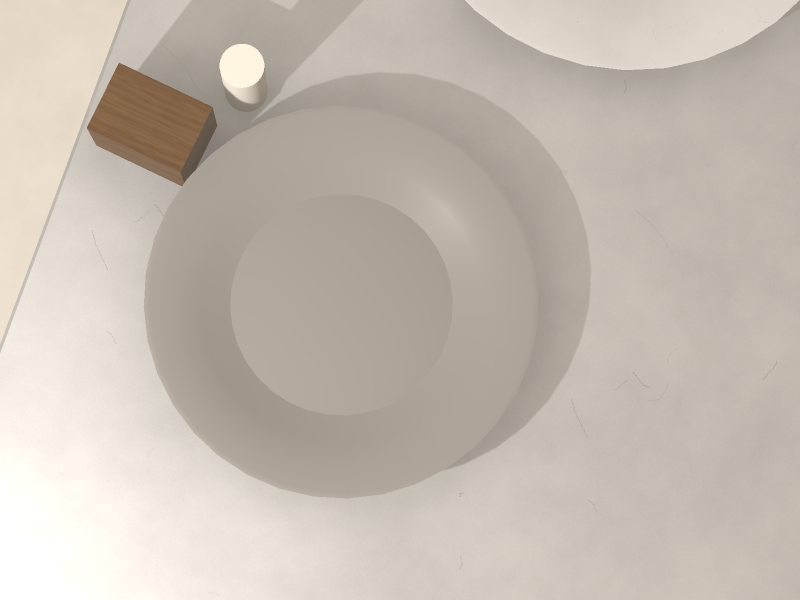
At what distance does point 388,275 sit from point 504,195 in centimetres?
7.6

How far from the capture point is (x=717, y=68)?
136.8cm

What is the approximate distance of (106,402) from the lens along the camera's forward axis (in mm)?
1339

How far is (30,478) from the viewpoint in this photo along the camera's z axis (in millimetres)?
1334

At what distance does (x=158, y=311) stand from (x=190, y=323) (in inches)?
0.75

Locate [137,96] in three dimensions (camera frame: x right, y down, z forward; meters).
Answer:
(-0.136, -0.105, 1.302)

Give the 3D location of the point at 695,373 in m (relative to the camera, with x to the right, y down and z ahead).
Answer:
(0.159, 0.039, 1.350)

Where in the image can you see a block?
(152, 125)

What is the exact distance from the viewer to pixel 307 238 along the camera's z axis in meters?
1.348

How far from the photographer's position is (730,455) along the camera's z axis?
1.346 metres

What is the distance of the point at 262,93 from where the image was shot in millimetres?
1332

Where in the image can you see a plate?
[341, 301]

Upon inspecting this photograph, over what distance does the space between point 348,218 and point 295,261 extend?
3.7 cm

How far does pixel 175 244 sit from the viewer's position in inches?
52.36

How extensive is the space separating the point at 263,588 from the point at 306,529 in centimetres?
3.8

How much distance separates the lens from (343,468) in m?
1.322
